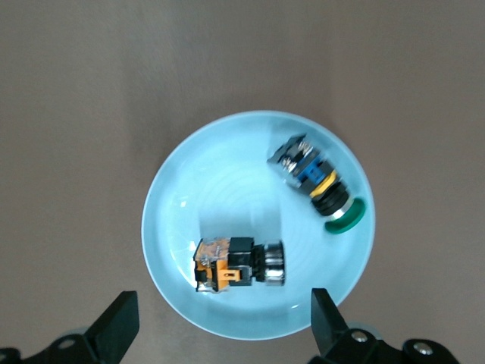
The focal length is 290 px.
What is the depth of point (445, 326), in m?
0.284
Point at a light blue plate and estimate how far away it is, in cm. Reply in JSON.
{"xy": [216, 187], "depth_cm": 23.8}
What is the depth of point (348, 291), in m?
0.247
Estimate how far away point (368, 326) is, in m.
0.273
